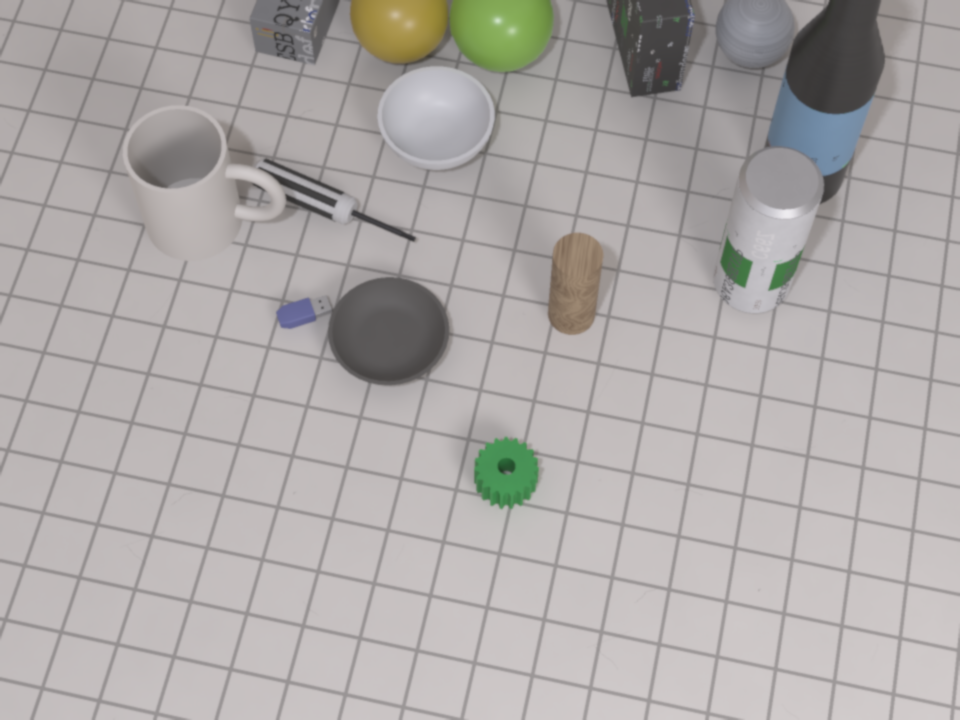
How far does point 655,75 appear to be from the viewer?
1251 millimetres

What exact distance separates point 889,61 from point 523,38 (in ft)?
0.906

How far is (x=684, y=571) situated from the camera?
1.114m

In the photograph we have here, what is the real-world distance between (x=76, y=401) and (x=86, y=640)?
16.5 centimetres

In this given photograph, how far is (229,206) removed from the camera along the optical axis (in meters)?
1.184

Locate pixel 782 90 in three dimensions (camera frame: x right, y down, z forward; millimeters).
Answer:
(199, -178, 1154)

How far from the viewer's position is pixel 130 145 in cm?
115.2

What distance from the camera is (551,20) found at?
4.095ft

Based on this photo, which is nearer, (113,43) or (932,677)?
(932,677)

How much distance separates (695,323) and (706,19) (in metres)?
0.255

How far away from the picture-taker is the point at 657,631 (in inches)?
43.16

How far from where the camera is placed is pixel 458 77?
1248 millimetres

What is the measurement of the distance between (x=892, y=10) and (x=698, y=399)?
35.9 centimetres

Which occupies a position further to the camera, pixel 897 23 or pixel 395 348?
pixel 897 23

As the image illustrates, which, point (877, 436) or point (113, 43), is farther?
point (113, 43)

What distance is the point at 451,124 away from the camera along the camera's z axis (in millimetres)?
1256

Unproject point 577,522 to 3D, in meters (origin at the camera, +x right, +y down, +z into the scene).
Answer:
(0.063, 0.105, 1.128)

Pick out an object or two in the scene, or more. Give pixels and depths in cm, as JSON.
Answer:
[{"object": "USB stick", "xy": [302, 312], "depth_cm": 118.2}]
